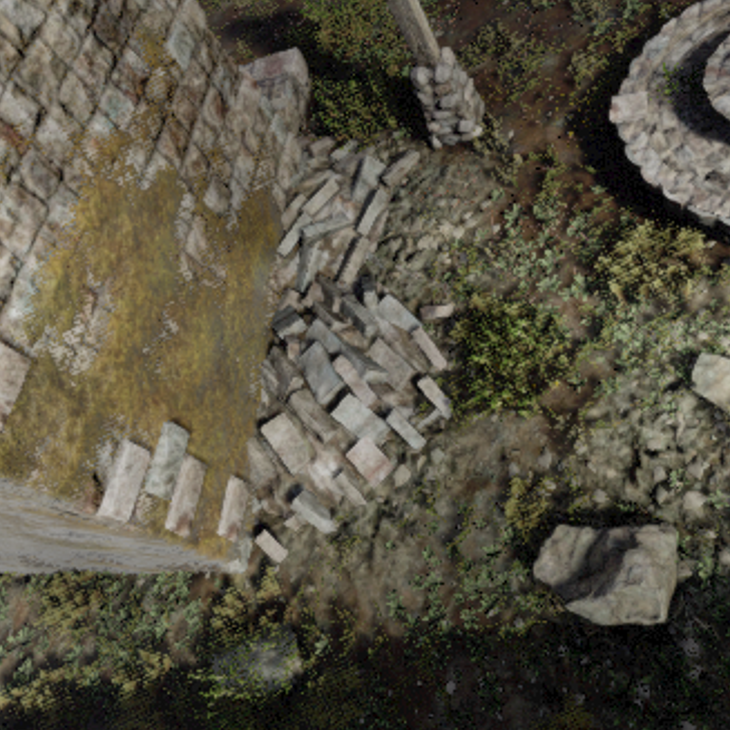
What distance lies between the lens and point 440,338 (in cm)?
890

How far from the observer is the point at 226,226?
8998 millimetres

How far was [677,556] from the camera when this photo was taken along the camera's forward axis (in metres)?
6.69

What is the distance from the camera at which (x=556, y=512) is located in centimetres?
736

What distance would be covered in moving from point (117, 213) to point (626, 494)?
5836mm

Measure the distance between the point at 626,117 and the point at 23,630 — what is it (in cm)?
997

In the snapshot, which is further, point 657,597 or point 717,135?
point 717,135

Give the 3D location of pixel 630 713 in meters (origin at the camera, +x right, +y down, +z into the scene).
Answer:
(2.32, 2.95, 6.42)

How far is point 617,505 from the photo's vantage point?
274 inches

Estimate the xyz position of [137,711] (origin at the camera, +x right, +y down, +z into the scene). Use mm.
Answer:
(-2451, 3739, 8794)

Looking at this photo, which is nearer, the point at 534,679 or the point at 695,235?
the point at 534,679

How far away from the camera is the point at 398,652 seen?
7661 mm

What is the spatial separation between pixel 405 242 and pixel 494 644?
512 cm

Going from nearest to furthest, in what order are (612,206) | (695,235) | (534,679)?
(534,679) → (695,235) → (612,206)

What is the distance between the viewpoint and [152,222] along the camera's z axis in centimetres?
780

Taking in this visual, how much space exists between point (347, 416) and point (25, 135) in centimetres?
440

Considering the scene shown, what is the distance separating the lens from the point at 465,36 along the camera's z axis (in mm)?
11000

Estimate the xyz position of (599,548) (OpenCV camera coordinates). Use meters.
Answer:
(2.23, 1.68, 6.81)

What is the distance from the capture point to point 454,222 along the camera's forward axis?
9531mm

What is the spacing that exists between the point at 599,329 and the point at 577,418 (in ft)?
3.53

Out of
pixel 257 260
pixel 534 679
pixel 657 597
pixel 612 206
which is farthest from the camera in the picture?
pixel 257 260

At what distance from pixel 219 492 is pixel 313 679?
2.20m

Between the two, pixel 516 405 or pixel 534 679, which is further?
pixel 516 405
